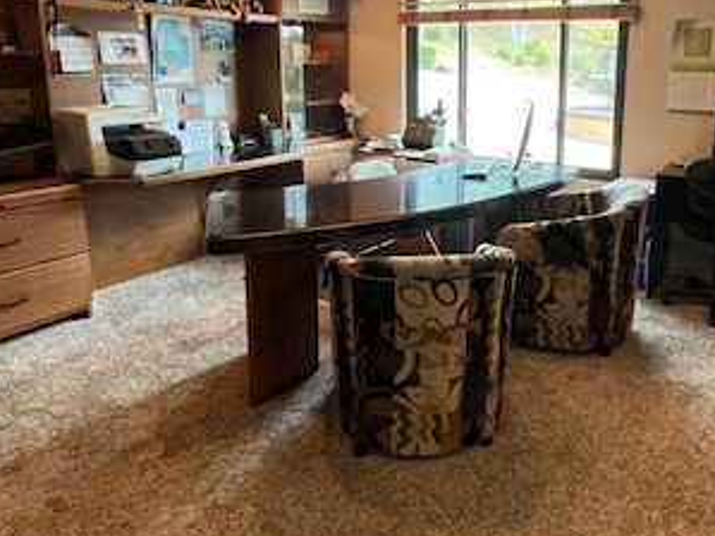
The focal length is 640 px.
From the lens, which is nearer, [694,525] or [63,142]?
[694,525]

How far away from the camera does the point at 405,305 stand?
7.01 ft

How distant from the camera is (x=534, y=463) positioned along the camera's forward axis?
2.27 metres

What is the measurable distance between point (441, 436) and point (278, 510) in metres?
0.57

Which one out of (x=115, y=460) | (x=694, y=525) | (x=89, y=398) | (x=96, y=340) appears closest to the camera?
(x=694, y=525)

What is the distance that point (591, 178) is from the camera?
417cm

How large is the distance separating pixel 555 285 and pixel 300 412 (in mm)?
1241

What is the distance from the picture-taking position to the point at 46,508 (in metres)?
2.34

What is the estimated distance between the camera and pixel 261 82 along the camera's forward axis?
15.5 ft

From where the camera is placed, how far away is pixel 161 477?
2429mm

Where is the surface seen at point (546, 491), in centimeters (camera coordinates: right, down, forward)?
(64, 72, 213)

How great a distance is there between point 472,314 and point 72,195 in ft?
7.88

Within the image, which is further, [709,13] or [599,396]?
[709,13]

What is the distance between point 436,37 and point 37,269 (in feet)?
9.98

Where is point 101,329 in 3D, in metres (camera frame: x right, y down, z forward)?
(-1.27, 0.28, 3.71)

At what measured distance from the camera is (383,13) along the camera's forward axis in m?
4.89

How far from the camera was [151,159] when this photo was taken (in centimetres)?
364

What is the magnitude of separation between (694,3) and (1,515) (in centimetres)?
408

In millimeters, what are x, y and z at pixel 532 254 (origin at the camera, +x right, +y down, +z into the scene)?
(824, -68, 2875)

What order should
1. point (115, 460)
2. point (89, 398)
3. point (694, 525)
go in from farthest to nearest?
1. point (89, 398)
2. point (115, 460)
3. point (694, 525)

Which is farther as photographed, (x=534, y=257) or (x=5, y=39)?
(x=5, y=39)

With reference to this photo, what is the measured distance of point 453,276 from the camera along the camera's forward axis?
2098 millimetres

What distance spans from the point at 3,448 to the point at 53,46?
2136 mm
